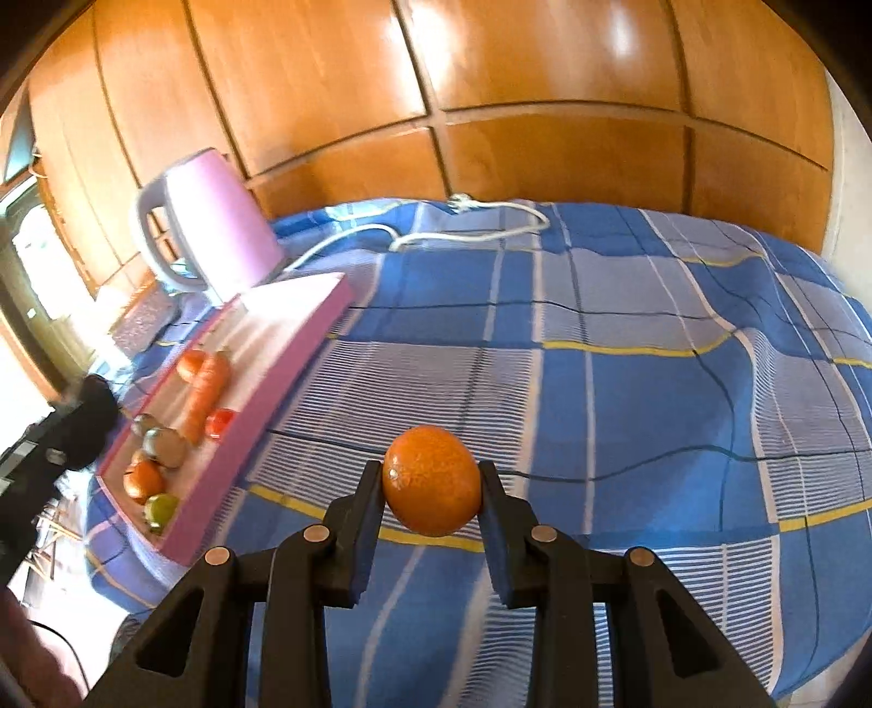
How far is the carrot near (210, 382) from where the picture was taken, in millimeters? 261 mm
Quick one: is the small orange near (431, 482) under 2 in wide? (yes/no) yes
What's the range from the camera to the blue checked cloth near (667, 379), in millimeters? 186 mm
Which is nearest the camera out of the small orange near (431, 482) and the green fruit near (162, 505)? the small orange
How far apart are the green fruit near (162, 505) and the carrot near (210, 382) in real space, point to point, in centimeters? 12.8 cm
